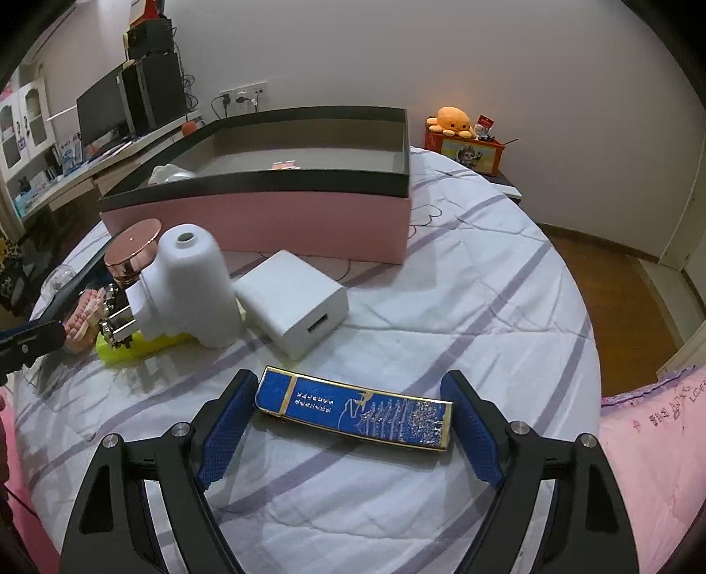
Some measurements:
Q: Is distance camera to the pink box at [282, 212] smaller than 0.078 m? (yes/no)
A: no
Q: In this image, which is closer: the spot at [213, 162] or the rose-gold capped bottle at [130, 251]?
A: the rose-gold capped bottle at [130, 251]
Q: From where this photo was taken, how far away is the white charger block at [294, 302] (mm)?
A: 119 mm
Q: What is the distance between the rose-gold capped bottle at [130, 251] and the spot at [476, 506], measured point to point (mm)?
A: 202 mm
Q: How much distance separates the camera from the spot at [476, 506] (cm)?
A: 7.3 cm
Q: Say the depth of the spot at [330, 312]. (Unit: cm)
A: 12.6 cm
